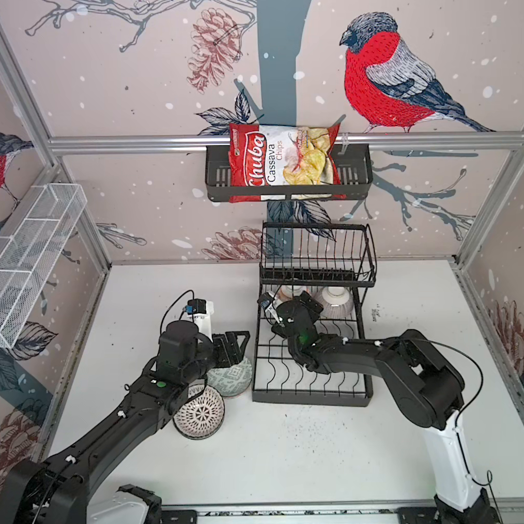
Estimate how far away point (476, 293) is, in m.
1.200
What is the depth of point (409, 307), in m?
1.112
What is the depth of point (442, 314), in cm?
109.8
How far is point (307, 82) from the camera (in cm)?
87.4
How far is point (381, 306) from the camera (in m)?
1.118
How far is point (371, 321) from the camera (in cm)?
108.0
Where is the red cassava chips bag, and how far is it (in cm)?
(258, 154), 88.2 cm
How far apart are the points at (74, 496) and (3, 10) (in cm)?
91.5
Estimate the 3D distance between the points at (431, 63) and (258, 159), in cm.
43.9
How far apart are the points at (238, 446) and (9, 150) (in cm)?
84.7
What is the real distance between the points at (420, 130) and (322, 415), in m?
0.750
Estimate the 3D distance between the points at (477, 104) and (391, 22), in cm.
29.3
